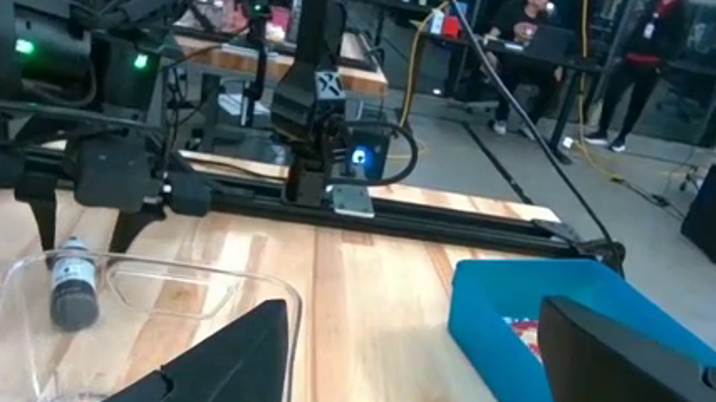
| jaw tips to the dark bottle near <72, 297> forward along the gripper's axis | 10.8 inches |
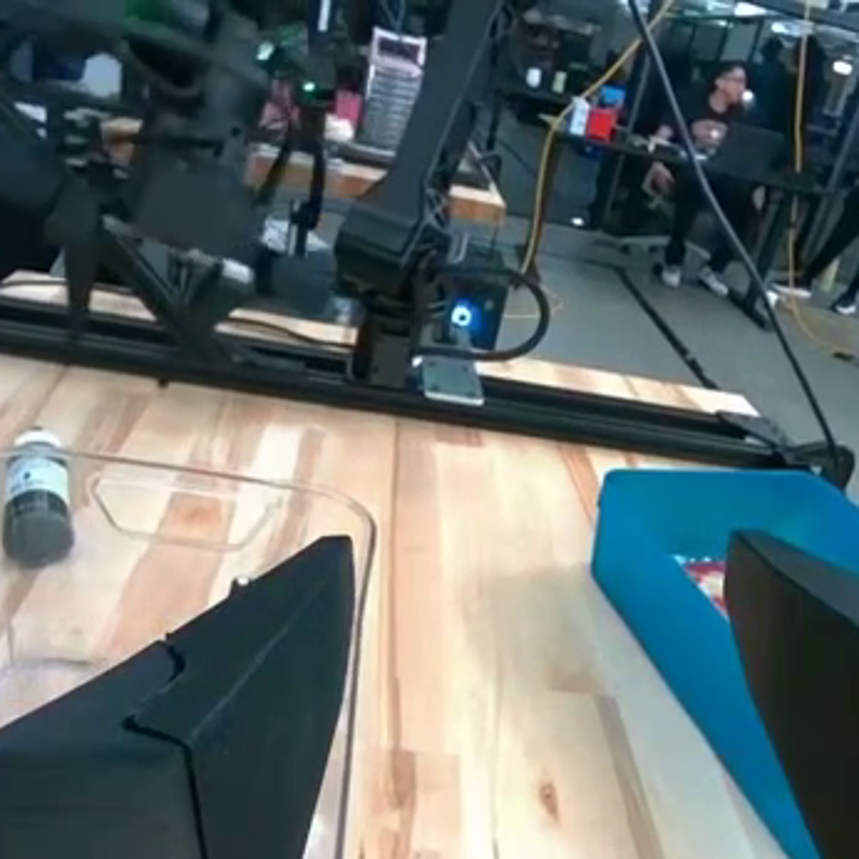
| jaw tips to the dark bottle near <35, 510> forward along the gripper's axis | 10.9 inches |
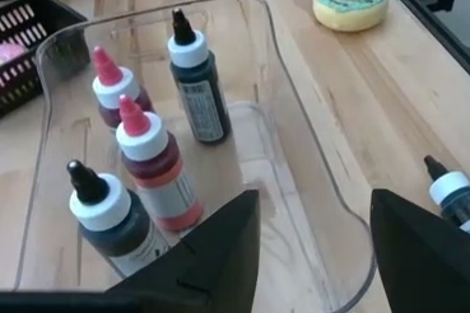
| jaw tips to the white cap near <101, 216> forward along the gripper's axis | 3.4 inches |
